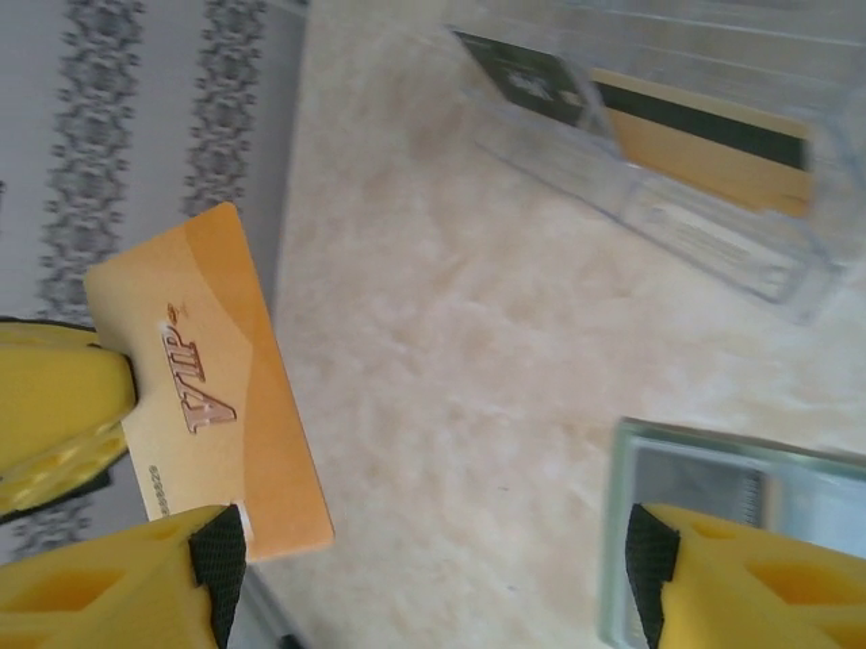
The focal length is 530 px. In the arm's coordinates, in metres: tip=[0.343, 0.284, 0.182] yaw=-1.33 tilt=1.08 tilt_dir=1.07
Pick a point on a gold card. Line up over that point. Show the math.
Gold card: pixel (214, 433)
Going straight down, the gripper lands at: (809, 475)
Offset right in the picture ~ -0.061 m
Offset up in the picture ~ 0.017 m
Picture right, in the arm's axes = (cos(yaw), sin(yaw)) = (cos(-1.33), sin(-1.33)) = (0.238, -0.971)
Picture up, in the arm's axes = (-sin(yaw), cos(yaw)) = (0.971, 0.238)
Move = offset right * picture right + offset up * picture up = -0.061 * (0.238, -0.971) + 0.017 * (0.971, 0.238) = (0.002, 0.063) m
Target = tip + move = (0.343, 0.284) + (0.002, 0.063) = (0.345, 0.347) m
Length of the move = sqrt(0.002**2 + 0.063**2) = 0.063 m
Lined up before the move (within 0.02 m)? 0.063 >= 0.02, so no
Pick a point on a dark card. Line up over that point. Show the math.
Dark card: pixel (533, 80)
Going straight down, the gripper lands at: (809, 475)
Offset right in the picture ~ -0.074 m
Offset up in the picture ~ 0.179 m
Picture right, in the arm's axes = (cos(yaw), sin(yaw)) = (cos(-1.33), sin(-1.33)) = (0.238, -0.971)
Picture up, in the arm's axes = (-sin(yaw), cos(yaw)) = (0.971, 0.238)
Move = offset right * picture right + offset up * picture up = -0.074 * (0.238, -0.971) + 0.179 * (0.971, 0.238) = (0.156, 0.114) m
Target = tip + move = (0.343, 0.284) + (0.156, 0.114) = (0.499, 0.398) m
Length of the move = sqrt(0.156**2 + 0.114**2) = 0.193 m
Lined up before the move (within 0.02 m)? 0.193 >= 0.02, so no
